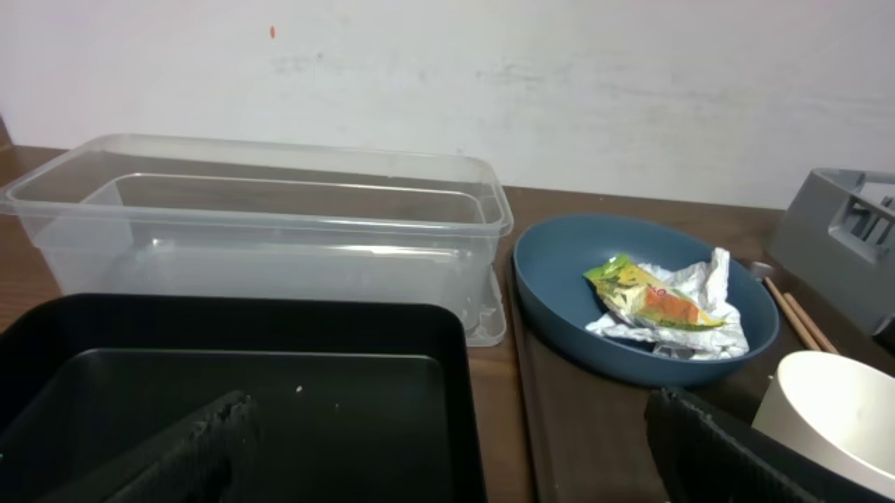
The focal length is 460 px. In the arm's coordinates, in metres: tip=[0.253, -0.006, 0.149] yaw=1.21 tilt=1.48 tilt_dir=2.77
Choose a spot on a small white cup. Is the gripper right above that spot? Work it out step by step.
Small white cup: at (832, 405)
Where the gripper would land: below the picture
Error right in the picture: about 0.215 m
Error up in the picture: about 0.098 m
Picture right, in the arm's axes = (cos(yaw), sin(yaw)) = (cos(1.21), sin(1.21)) = (0.353, 0.936)
Picture up, in the arm's axes = (-sin(yaw), cos(yaw)) = (-0.936, 0.353)
Move = error right * picture right + error up * picture up = 0.215 * (0.353, 0.936) + 0.098 * (-0.936, 0.353) = (-0.016, 0.236) m
Goal = tip + move = (0.253, -0.006) + (-0.016, 0.236) = (0.237, 0.230) m
Distance to move = sqrt((-0.016)^2 + 0.236^2) = 0.237 m
Lined up (within 0.02 m)? 0.237 >= 0.02, so no
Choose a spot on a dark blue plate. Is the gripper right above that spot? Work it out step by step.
Dark blue plate: at (561, 280)
Where the gripper would land: below the picture
Error right in the picture: about 0.119 m
Error up in the picture: about 0.278 m
Picture right, in the arm's axes = (cos(yaw), sin(yaw)) = (cos(1.21), sin(1.21)) = (0.353, 0.936)
Picture up, in the arm's axes = (-sin(yaw), cos(yaw)) = (-0.936, 0.353)
Move = error right * picture right + error up * picture up = 0.119 * (0.353, 0.936) + 0.278 * (-0.936, 0.353) = (-0.218, 0.210) m
Goal = tip + move = (0.253, -0.006) + (-0.218, 0.210) = (0.035, 0.204) m
Distance to move = sqrt((-0.218)^2 + 0.210^2) = 0.303 m
Lined up (within 0.02 m)? 0.303 >= 0.02, so no
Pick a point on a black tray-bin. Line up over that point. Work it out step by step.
Black tray-bin: at (239, 348)
Where the gripper would land: below the picture
Error right in the picture: about -0.130 m
Error up in the picture: about 0.171 m
Picture right, in the arm's axes = (cos(yaw), sin(yaw)) = (cos(1.21), sin(1.21)) = (0.353, 0.936)
Picture up, in the arm's axes = (-sin(yaw), cos(yaw)) = (-0.936, 0.353)
Move = error right * picture right + error up * picture up = -0.130 * (0.353, 0.936) + 0.171 * (-0.936, 0.353) = (-0.206, -0.061) m
Goal = tip + move = (0.253, -0.006) + (-0.206, -0.061) = (0.047, -0.067) m
Distance to move = sqrt((-0.206)^2 + (-0.061)^2) = 0.215 m
Lined up before the move (within 0.02 m)? 0.215 >= 0.02, so no
